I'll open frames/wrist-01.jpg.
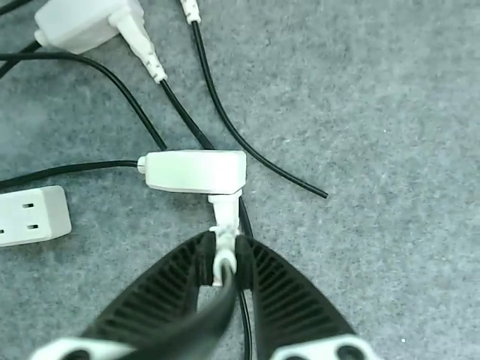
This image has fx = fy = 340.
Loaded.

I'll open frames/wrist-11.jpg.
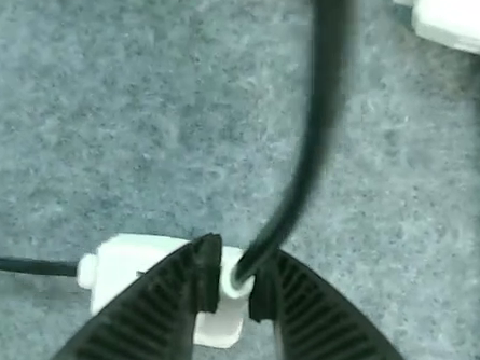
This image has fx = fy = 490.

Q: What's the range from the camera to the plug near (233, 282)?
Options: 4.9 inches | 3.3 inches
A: 4.9 inches
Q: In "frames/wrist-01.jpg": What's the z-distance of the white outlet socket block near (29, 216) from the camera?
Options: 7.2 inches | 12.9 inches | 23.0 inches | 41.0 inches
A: 7.2 inches
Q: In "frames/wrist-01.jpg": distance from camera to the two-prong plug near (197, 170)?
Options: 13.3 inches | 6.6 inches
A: 6.6 inches
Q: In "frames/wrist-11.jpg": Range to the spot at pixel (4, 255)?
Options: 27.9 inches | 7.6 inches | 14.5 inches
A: 7.6 inches
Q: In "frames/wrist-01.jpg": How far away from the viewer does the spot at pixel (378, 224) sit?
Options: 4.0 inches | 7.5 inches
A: 7.5 inches
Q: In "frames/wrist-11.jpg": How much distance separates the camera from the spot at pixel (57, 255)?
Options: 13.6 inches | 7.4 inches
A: 7.4 inches
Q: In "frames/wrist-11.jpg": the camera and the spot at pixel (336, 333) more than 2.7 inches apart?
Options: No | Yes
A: Yes
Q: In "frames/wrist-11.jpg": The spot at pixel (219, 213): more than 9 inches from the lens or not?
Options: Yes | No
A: No
